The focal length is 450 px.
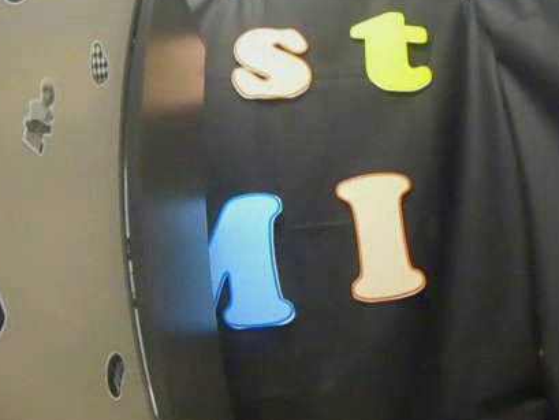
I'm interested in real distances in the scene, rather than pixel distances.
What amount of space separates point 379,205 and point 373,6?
2.154 ft

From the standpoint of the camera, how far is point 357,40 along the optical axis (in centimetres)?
104.1

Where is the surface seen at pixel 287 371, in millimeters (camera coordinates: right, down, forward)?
(10, 389, 875)

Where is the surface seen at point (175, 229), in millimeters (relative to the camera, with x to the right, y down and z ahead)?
(-128, 24, 526)

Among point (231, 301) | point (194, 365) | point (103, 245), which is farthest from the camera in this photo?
point (231, 301)

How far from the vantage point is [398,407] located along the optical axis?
2.845ft

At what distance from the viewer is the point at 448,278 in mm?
904

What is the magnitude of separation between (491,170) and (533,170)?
10.1cm

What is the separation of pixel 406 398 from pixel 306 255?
0.44 metres

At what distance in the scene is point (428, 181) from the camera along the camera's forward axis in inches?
37.60

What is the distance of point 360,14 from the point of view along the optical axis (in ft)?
3.51

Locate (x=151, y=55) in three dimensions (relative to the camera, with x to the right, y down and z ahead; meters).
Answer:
(-0.149, -0.199, 0.453)

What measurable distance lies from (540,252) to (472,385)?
375mm

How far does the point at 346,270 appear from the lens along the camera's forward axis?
914 millimetres

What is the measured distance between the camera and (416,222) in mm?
937

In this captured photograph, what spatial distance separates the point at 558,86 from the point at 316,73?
1.848 ft

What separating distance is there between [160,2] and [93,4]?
0.530ft

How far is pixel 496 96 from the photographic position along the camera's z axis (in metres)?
0.95

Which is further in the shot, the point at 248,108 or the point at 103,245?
the point at 248,108

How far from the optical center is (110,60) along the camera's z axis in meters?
0.39

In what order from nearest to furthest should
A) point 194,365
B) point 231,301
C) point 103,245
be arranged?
1. point 103,245
2. point 194,365
3. point 231,301

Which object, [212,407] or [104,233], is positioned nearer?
[104,233]

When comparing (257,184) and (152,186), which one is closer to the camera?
(152,186)
